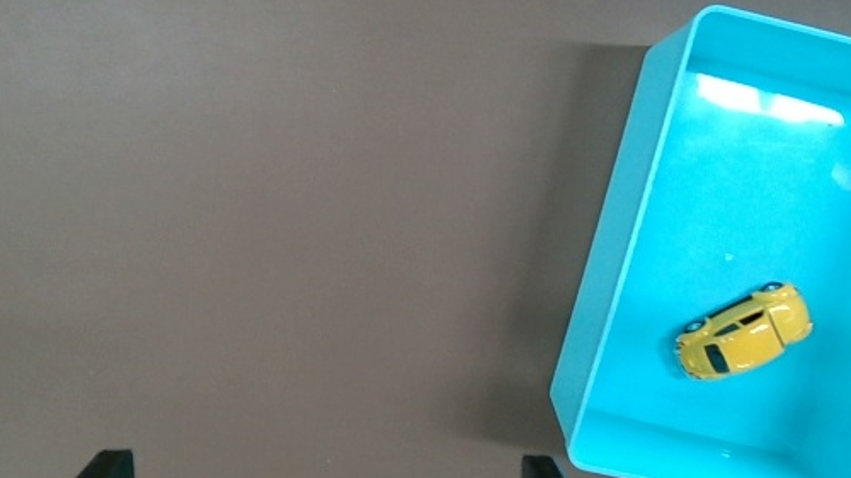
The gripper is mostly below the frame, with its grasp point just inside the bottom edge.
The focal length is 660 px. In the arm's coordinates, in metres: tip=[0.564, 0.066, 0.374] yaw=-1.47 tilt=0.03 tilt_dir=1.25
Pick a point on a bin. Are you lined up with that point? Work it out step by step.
Bin: at (603, 313)
Spot straight below the gripper: (373, 255)
Error right in the picture ≈ 0.161 m
Error up in the picture ≈ -0.029 m
Picture right, in the arm's axes = (cos(yaw), sin(yaw)) = (cos(-1.47), sin(-1.47)) = (0.101, -0.995)
Picture up, in the arm's axes = (-sin(yaw), cos(yaw)) = (0.995, 0.101)
Move = error right × picture right + error up × picture up = 0.161 × (0.101, -0.995) + (-0.029) × (0.995, 0.101) = (-0.013, -0.163) m
New position = tip + move = (0.564, 0.066) + (-0.013, -0.163) = (0.551, -0.097) m
Distance to move = √((-0.013)² + (-0.163)²) = 0.164 m
Lined up (within 0.02 m)? 0.164 ≥ 0.02, so no
